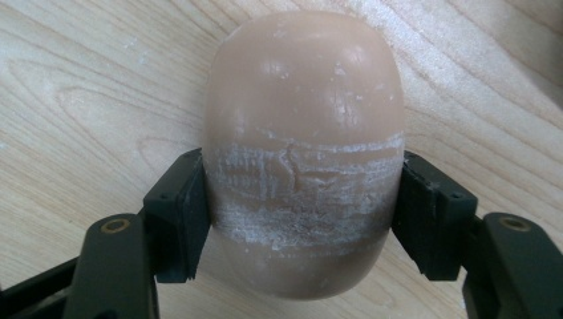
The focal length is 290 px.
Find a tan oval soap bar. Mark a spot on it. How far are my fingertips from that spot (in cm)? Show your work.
Where the fingertips would meet: at (303, 176), depth ≈ 11.2 cm
Tan oval soap bar: at (302, 145), depth ≈ 6.5 cm
Forward = object depth - fingertip depth = 6.5 - 11.2 = -4.7 cm
Right of the fingertips ≈ -0.4 cm
Down from the fingertips ≈ -1.0 cm
Distance = √(forward² + right² + down²) = √((-4.7)² + (-0.4)² + (-1.0)²) = 4.8 cm
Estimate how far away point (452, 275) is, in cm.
7.5
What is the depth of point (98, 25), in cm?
8.7
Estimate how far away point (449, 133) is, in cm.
9.8
